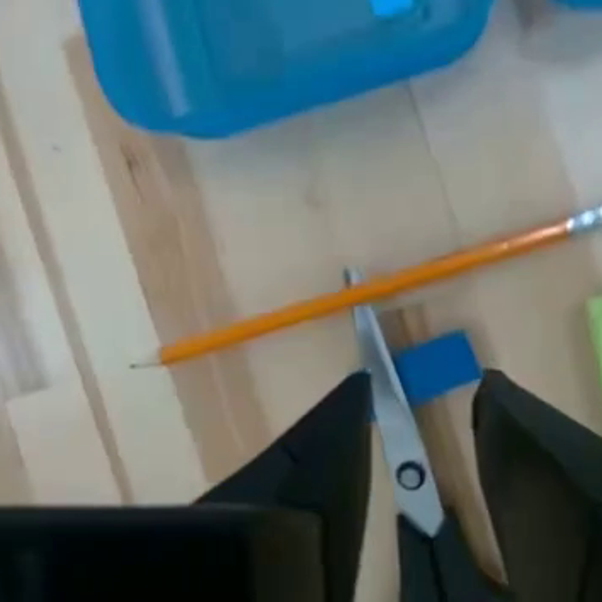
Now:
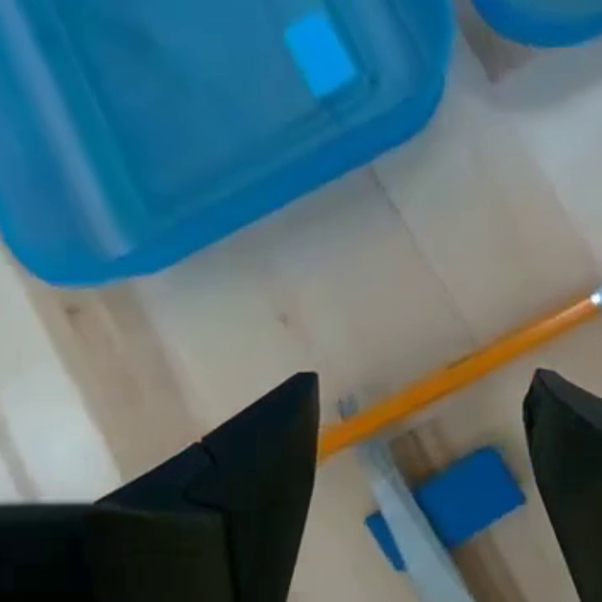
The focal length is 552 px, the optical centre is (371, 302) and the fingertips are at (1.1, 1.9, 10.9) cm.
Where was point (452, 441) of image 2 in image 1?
[430, 321]
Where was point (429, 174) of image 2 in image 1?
[455, 99]
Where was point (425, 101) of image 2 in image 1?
[467, 35]
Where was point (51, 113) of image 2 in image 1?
out of view
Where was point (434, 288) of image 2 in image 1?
[439, 195]
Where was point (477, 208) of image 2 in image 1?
[488, 135]
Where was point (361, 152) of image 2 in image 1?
[405, 68]
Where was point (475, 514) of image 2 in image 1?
[437, 382]
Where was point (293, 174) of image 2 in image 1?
[347, 73]
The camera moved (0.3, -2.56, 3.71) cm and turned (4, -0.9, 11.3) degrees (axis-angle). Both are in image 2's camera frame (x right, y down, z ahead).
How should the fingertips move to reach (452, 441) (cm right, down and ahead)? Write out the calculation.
In image 1: (430, 321)
Lens distortion: small
Without the rotation = (430, 321) rotated by (-4, 0.9, -11.3) degrees = (445, 347)
Disparity in y = 347 − 441 = -94 px
Pixels from centre = 347 − 302 = 45 px
Depth = (focal length × move down − pixels from centre × move ahead) / disparity = (552 × (-2.56) − 45 × 3.71) / (-94) = (-1413.12 − 166.95) / (-94) = -1580.07 / (-94) = 16.8 cm
Right of the camera = (x − centre x) × depth / focal length = (452 − 371) × 16.8 / 552 = 2.5 cm
Down from the camera = (y − centre y) × depth / focal length = (441 − 302) × 16.8 / 552 = 4.2 cm
Offset = (right, down, depth) − fingertips = (2.5, 4.2, 16.8) − (1.1, 1.9, 10.9) = (1.4, 2.3, 5.9) cm
Is that point where the fingertips would close? no
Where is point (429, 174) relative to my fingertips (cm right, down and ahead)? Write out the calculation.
In image 1: (455, 99)
Lens distortion: small
Without the rotation = (455, 99) rotated by (-4, 0.9, -11.3) degrees = (425, 128)
Disparity in y = 128 − 174 = -46 px
Pixels from centre = 128 − 302 = -174 px
Depth = (focal length × move down − pixels from centre × move ahead) / disparity = (552 × (-2.56) − (-174) × 3.71) / (-46) = (-1413.12 − (-645.54)) / (-46) = -767.58 / (-46) = 16.7 cm
Right of the camera = (x − centre x) × depth / focal length = (429 − 371) × 16.7 / 552 = 1.8 cm
Down from the camera = (y − centre y) × depth / focal length = (174 − 302) × 16.7 / 552 = -3.9 cm
Offset = (right, down, depth) − fingertips = (1.8, -3.9, 16.7) − (1.1, 1.9, 10.9) = (0.7, -5.8, 5.8) cm
Is that point where the fingertips would close? no
